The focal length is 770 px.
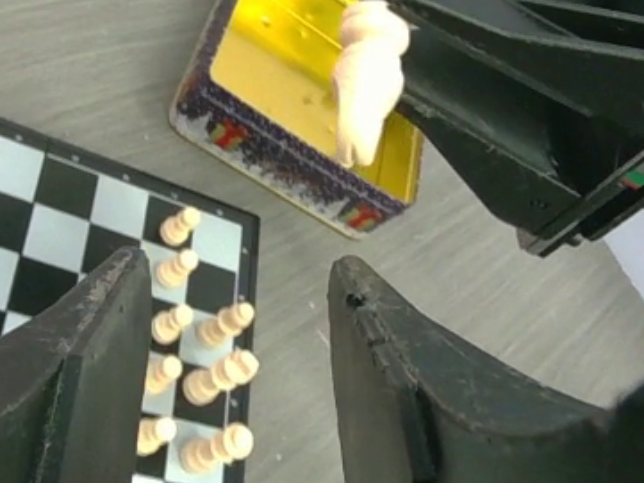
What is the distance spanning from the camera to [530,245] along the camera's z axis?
0.788 feet

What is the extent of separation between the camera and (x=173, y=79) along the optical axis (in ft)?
1.693

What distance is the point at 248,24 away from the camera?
577 millimetres

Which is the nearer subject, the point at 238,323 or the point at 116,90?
the point at 238,323

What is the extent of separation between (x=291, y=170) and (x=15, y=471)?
17.69 inches

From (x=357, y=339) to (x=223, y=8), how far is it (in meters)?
0.458

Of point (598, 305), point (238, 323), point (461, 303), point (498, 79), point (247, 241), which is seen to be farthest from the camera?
point (598, 305)

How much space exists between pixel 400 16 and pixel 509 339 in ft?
1.572

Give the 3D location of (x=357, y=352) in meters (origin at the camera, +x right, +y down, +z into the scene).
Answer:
(0.004, 0.015, 0.106)

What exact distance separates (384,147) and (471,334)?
0.157m

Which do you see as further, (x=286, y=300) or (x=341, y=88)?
(x=286, y=300)

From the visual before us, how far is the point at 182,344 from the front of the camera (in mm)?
420

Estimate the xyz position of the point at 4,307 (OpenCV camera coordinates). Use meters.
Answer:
(-0.155, 0.032, 0.367)

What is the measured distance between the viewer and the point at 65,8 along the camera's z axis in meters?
0.482

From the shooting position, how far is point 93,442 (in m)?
0.094

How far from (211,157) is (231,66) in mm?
82

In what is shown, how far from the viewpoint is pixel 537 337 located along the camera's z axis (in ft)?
2.124

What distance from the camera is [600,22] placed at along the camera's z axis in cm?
20.0

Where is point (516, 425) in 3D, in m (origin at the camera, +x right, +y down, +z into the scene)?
(0.016, 0.015, 0.069)

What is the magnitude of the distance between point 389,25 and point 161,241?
11.33 inches

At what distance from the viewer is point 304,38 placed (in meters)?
0.599

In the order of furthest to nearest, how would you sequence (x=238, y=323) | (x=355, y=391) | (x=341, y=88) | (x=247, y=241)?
(x=247, y=241) > (x=238, y=323) > (x=341, y=88) > (x=355, y=391)
